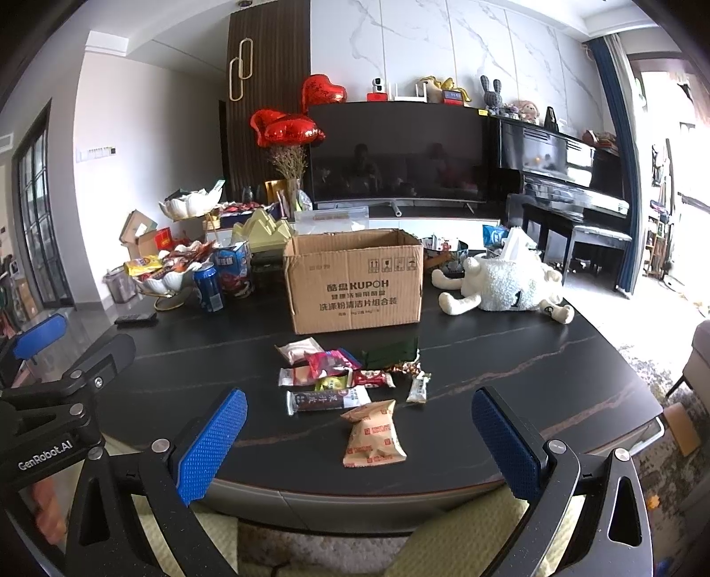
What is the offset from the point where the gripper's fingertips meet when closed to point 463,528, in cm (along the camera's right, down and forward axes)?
(10.6, 19.3, 6.6)

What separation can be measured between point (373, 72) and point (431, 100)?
46.6 centimetres

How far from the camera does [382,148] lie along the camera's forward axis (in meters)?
1.619

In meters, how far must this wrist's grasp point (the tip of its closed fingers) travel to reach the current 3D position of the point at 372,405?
0.200

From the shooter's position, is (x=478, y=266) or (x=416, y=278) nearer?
(x=416, y=278)

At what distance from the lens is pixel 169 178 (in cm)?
226.8

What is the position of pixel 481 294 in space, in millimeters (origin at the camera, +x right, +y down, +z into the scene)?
(252, -24, 527)

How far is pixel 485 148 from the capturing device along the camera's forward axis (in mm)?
1563

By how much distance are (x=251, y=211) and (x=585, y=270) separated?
9.086 ft

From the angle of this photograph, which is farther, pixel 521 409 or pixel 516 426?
pixel 521 409

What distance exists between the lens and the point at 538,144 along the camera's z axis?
1370 mm

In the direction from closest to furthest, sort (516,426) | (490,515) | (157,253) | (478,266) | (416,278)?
(516,426), (490,515), (416,278), (478,266), (157,253)

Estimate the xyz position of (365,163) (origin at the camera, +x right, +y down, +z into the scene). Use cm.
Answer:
(4.1, -96.2, 167.3)

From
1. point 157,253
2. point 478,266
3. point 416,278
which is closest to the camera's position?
point 416,278

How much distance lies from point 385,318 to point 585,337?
1.431 ft

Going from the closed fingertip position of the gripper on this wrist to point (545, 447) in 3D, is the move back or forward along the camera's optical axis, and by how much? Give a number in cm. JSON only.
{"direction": "back", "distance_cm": 6.6}

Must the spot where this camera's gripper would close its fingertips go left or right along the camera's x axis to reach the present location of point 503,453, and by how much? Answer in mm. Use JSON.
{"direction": "right", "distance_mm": 50}

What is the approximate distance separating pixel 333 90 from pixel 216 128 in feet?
8.985

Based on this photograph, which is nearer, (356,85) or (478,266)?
(478,266)

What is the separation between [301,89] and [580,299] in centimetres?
239.4

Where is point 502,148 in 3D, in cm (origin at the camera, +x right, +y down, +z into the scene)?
(95.9, -105.5, 143.3)

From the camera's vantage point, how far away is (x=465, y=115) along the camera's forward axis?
1439mm

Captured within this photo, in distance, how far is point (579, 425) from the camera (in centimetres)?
26.2

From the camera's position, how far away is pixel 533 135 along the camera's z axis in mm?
1341

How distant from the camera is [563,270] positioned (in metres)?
1.445

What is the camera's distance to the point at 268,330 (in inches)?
20.18

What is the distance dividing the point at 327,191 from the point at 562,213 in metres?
1.661
